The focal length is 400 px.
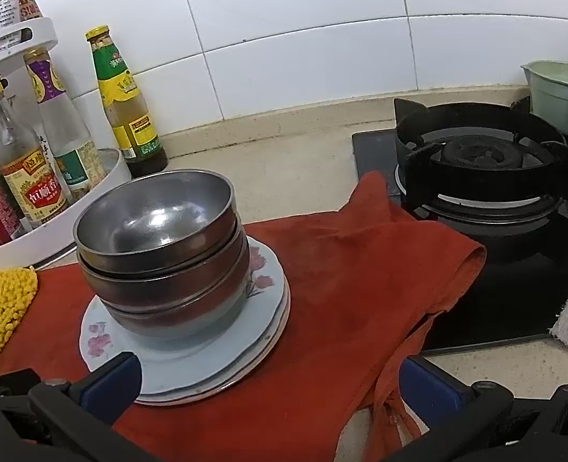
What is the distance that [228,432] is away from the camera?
0.218 m

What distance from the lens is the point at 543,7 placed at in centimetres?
45.0

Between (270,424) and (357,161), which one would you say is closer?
(270,424)

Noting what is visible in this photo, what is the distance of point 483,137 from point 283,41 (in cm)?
32.0

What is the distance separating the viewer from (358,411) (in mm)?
220

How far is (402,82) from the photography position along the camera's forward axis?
567 millimetres

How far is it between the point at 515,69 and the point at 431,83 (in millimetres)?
147

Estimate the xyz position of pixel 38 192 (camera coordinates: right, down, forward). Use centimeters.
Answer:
(-30.4, -5.4, 42.3)

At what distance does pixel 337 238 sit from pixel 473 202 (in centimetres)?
13.0

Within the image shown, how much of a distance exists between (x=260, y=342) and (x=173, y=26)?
0.519 metres

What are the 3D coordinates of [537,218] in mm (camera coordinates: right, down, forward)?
(235, -16, 314)

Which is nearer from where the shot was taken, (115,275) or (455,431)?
(455,431)

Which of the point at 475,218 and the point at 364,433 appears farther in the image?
the point at 475,218

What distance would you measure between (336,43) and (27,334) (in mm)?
562

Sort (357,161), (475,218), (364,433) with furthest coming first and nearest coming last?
1. (357,161)
2. (475,218)
3. (364,433)

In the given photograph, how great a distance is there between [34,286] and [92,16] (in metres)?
0.447

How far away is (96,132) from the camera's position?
2.153 ft

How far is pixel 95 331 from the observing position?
308 millimetres

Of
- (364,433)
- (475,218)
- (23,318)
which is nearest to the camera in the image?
(364,433)

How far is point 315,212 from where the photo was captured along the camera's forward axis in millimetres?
420

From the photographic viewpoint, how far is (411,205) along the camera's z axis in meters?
0.357

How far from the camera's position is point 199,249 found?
21.8 cm

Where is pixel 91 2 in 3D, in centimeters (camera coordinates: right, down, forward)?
(-31.1, -38.7, 52.3)
